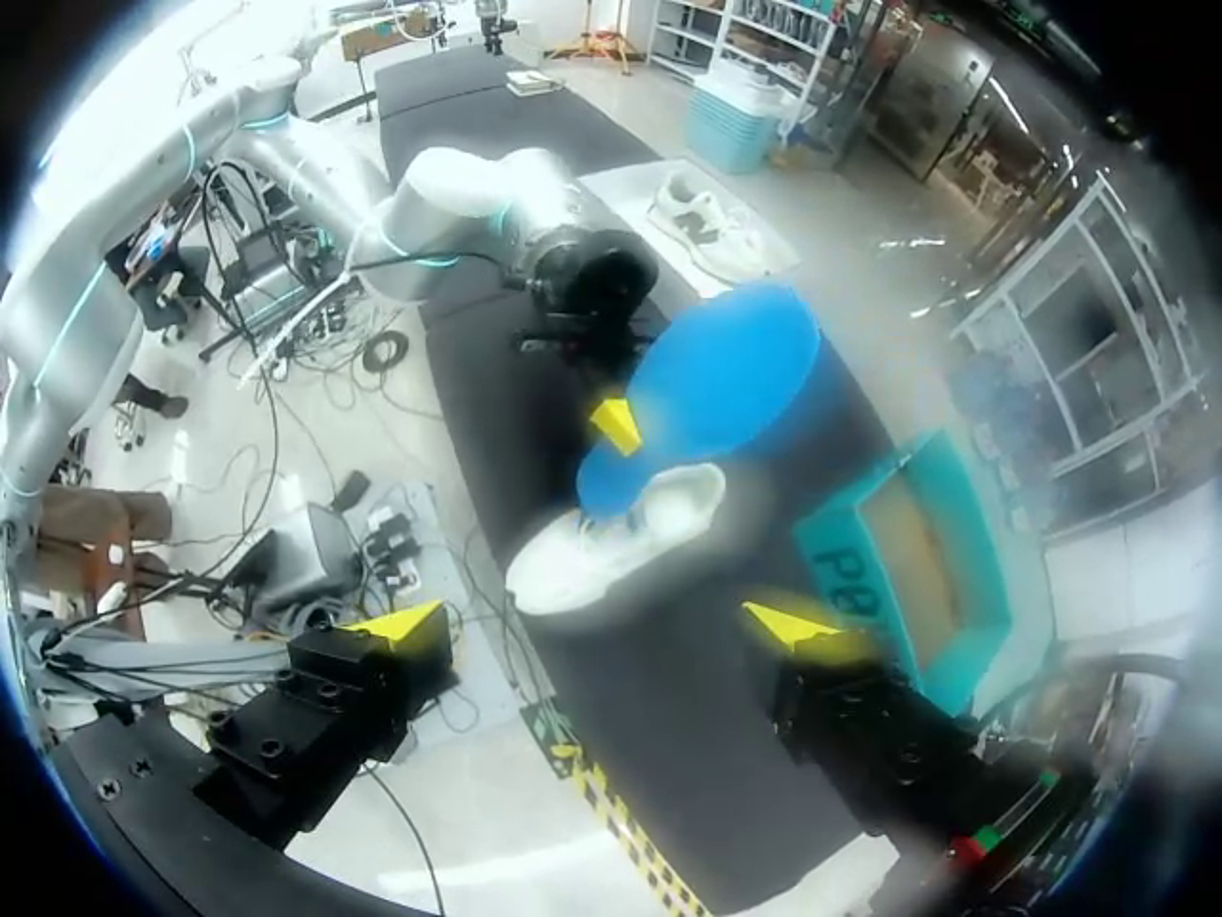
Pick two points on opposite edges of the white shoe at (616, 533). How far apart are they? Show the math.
True size: about 28.0 cm
Opposite edges: (514, 599), (719, 468)
Apparent size = sqrt((719 - 514)^2 + (599 - 468)^2) = 243 px
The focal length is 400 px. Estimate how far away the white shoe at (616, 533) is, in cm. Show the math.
Distance from the camera = focal length * true size / apparent size = 400 * 28.0 / 243 = 46.1 cm
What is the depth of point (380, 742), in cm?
6.2
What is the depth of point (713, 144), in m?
1.97
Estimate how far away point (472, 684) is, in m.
1.02
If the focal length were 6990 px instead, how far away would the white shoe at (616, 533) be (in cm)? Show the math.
Distance from the camera = focal length * true size / apparent size = 6990 * 28.0 / 243 = 805.4 cm
